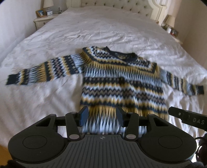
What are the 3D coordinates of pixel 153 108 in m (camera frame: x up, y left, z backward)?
(-0.087, -0.202, -0.328)

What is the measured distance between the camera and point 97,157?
0.141ft

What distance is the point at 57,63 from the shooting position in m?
0.40

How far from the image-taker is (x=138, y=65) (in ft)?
1.57

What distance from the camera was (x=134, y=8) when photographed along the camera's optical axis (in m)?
1.19

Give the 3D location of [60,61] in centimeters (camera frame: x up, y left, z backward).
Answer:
(11.7, 19.5, -41.1)

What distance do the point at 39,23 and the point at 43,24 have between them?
0.09m

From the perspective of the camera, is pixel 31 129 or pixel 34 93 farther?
pixel 34 93

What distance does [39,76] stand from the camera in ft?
1.14

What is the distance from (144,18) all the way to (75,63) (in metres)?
1.50

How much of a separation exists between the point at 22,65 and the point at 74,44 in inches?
12.62

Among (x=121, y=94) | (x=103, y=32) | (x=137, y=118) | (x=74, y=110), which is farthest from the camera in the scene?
(x=103, y=32)

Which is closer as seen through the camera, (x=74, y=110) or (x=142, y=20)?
(x=74, y=110)

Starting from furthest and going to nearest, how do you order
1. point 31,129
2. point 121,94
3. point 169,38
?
point 169,38
point 121,94
point 31,129

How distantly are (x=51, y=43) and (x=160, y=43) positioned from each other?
919mm

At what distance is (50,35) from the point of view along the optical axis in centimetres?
57.5

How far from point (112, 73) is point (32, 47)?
0.52 m

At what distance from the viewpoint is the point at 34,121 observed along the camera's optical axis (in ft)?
0.79

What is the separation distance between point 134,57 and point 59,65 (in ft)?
1.30

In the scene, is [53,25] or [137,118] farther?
[53,25]

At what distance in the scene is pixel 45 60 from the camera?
0.41 m

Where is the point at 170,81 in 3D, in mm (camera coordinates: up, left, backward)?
(20, -379, -437)

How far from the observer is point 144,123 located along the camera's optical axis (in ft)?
0.28
